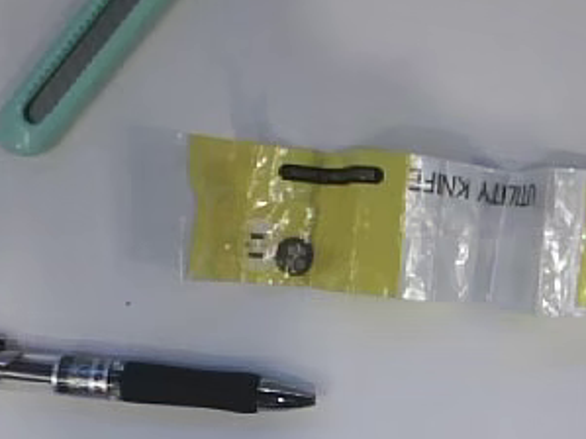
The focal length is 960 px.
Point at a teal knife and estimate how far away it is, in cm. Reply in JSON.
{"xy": [106, 32], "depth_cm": 26.0}
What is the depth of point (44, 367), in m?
0.270
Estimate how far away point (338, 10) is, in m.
0.264
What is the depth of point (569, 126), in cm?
26.6
